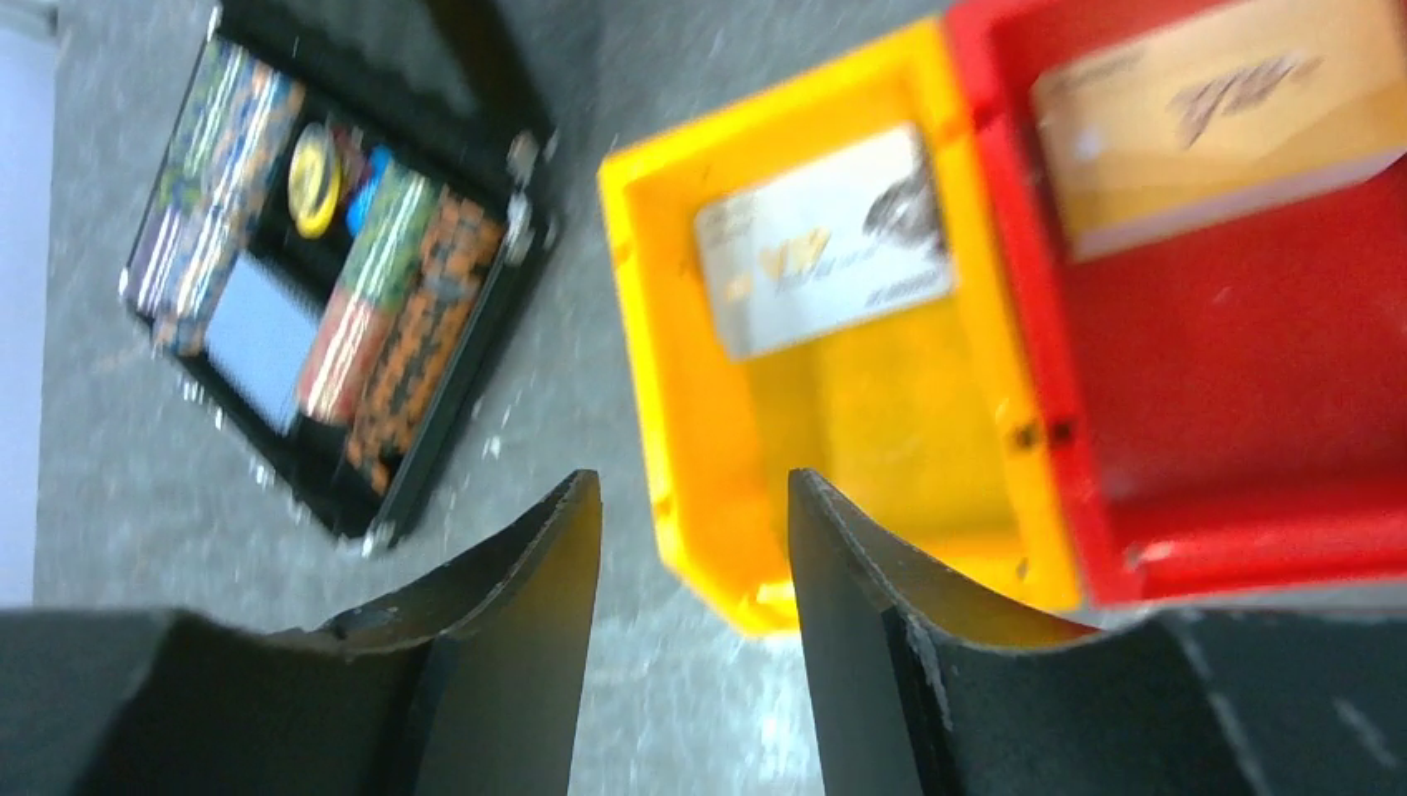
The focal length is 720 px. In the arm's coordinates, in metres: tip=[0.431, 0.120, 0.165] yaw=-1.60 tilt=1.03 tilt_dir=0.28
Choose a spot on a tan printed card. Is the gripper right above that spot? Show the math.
Tan printed card: pixel (1218, 108)
Where the gripper would land: (867, 468)
Gap right in the picture ~ 0.114 m
Gap up in the picture ~ 0.105 m
Picture right, in the arm's axes = (cos(yaw), sin(yaw)) = (cos(-1.60), sin(-1.60)) = (-0.029, -1.000)
Picture up, in the arm's axes = (-sin(yaw), cos(yaw)) = (1.000, -0.029)
Move = gap right * picture right + gap up * picture up = 0.114 * (-0.029, -1.000) + 0.105 * (1.000, -0.029) = (0.102, -0.117) m
Goal = tip + move = (0.431, 0.120) + (0.102, -0.117) = (0.533, 0.003) m
Length of the move = sqrt(0.102**2 + (-0.117)**2) = 0.155 m
Lined up (within 0.02 m)? 0.155 >= 0.02, so no
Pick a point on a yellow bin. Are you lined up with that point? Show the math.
Yellow bin: pixel (863, 413)
Where the gripper would land: (867, 468)
Gap right in the picture ~ -0.001 m
Gap up in the picture ~ 0.021 m
Picture right, in the arm's axes = (cos(yaw), sin(yaw)) = (cos(-1.60), sin(-1.60)) = (-0.029, -1.000)
Picture up, in the arm's axes = (-sin(yaw), cos(yaw)) = (1.000, -0.029)
Move = gap right * picture right + gap up * picture up = -0.001 * (-0.029, -1.000) + 0.021 * (1.000, -0.029) = (0.021, 0.000) m
Goal = tip + move = (0.431, 0.120) + (0.021, 0.000) = (0.452, 0.120) m
Length of the move = sqrt(0.021**2 + 0.000**2) = 0.021 m
Lined up (within 0.02 m)? 0.021 >= 0.02, so no
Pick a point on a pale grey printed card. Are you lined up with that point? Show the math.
Pale grey printed card: pixel (820, 241)
Where the gripper would land: (867, 468)
Gap right in the picture ~ -0.007 m
Gap up in the picture ~ 0.083 m
Picture right, in the arm's axes = (cos(yaw), sin(yaw)) = (cos(-1.60), sin(-1.60)) = (-0.029, -1.000)
Picture up, in the arm's axes = (-sin(yaw), cos(yaw)) = (1.000, -0.029)
Move = gap right * picture right + gap up * picture up = -0.007 * (-0.029, -1.000) + 0.083 * (1.000, -0.029) = (0.083, 0.005) m
Goal = tip + move = (0.431, 0.120) + (0.083, 0.005) = (0.514, 0.125) m
Length of the move = sqrt(0.083**2 + 0.005**2) = 0.083 m
Lined up (within 0.02 m)? 0.083 >= 0.02, so no
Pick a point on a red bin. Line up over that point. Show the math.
Red bin: pixel (1263, 380)
Where the gripper would land: (867, 468)
Gap right in the picture ~ 0.128 m
Gap up in the picture ~ 0.029 m
Picture right, in the arm's axes = (cos(yaw), sin(yaw)) = (cos(-1.60), sin(-1.60)) = (-0.029, -1.000)
Picture up, in the arm's axes = (-sin(yaw), cos(yaw)) = (1.000, -0.029)
Move = gap right * picture right + gap up * picture up = 0.128 * (-0.029, -1.000) + 0.029 * (1.000, -0.029) = (0.025, -0.129) m
Goal = tip + move = (0.431, 0.120) + (0.025, -0.129) = (0.456, -0.009) m
Length of the move = sqrt(0.025**2 + (-0.129)**2) = 0.131 m
Lined up already (within 0.02 m)? 0.131 >= 0.02, so no
